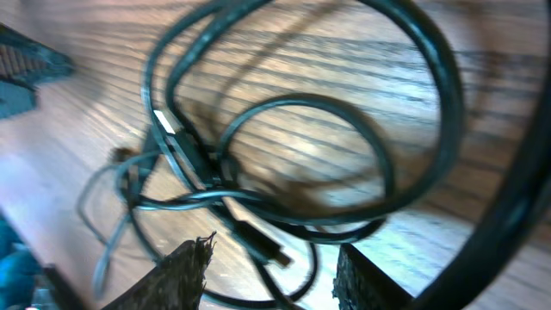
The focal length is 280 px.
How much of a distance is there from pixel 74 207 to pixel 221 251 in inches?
10.05

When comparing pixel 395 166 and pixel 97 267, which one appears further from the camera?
pixel 97 267

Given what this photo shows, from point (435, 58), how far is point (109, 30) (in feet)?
0.618

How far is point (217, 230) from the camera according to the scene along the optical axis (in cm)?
17.5

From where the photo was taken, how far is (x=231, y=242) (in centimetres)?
17.0

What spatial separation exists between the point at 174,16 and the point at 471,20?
0.128 meters

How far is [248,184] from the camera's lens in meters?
0.146

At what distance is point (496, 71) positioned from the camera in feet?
0.250

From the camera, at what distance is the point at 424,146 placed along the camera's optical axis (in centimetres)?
9.2

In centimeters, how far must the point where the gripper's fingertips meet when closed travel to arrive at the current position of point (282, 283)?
7.0

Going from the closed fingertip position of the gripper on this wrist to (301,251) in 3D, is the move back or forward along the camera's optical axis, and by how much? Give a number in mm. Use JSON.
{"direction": "forward", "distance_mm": 43}

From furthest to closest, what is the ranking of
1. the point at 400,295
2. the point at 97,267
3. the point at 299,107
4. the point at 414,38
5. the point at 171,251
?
the point at 97,267
the point at 171,251
the point at 299,107
the point at 414,38
the point at 400,295

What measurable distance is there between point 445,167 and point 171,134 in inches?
5.03

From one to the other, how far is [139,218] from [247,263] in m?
0.120

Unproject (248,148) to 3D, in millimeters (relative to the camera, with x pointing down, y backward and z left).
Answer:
(-3, -138, 12)

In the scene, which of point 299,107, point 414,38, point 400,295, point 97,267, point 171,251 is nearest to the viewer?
point 400,295

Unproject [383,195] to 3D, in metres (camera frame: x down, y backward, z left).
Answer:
(0.016, -0.105, -0.042)

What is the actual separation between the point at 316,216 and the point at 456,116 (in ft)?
0.217

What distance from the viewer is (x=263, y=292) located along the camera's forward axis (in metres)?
0.166

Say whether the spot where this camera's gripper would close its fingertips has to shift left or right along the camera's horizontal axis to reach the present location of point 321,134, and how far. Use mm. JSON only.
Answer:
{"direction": "right", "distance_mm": 20}

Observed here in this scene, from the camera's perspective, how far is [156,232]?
22.5cm

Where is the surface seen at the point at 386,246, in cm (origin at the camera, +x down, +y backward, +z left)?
(3.7, -11.1, -4.5)

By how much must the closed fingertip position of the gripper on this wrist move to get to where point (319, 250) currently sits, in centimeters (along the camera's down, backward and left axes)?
(1.0, -3.6, -2.2)

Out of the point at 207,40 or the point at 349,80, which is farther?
the point at 207,40

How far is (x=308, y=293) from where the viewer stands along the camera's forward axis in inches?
5.66

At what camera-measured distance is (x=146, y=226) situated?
0.232 m

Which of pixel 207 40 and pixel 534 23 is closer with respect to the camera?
pixel 534 23
